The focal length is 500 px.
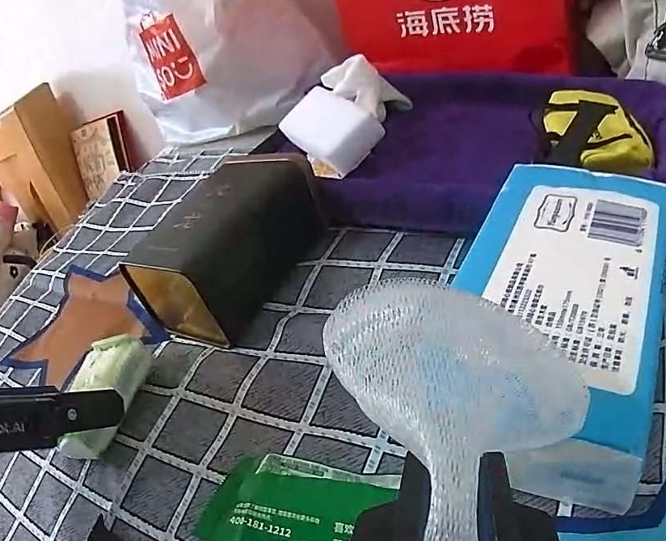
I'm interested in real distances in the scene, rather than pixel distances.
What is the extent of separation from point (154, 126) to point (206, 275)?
71.2 centimetres

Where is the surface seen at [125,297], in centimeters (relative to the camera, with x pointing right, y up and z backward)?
(-16.9, -1.6, -37.9)

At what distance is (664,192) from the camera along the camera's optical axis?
0.205 metres

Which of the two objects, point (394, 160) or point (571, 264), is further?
point (394, 160)

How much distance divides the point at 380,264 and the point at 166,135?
1.427 ft

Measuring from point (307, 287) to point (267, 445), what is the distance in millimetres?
111

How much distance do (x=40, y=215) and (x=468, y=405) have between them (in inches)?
51.05

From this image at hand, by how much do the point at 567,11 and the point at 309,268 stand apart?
32.2 centimetres

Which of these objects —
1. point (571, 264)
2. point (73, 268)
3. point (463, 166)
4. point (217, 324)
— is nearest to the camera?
point (571, 264)

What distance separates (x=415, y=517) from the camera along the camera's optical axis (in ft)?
0.274

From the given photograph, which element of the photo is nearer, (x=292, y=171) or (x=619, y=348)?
(x=619, y=348)

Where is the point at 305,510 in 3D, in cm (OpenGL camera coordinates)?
(-1.5, -9.5, -18.5)

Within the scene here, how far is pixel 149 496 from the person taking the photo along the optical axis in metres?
0.228

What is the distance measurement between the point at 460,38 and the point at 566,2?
0.106 meters

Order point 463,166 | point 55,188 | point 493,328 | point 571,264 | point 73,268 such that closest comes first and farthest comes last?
point 493,328, point 571,264, point 463,166, point 73,268, point 55,188

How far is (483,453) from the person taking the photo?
0.104m

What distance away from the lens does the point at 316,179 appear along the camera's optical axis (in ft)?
1.103

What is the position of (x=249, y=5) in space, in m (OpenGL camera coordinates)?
(-0.098, 0.268, -0.452)

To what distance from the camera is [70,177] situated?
0.946 metres

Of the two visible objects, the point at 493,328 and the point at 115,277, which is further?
the point at 115,277

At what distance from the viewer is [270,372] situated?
0.268 metres

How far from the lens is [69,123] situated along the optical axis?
926 mm

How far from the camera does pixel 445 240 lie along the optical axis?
1.018 feet
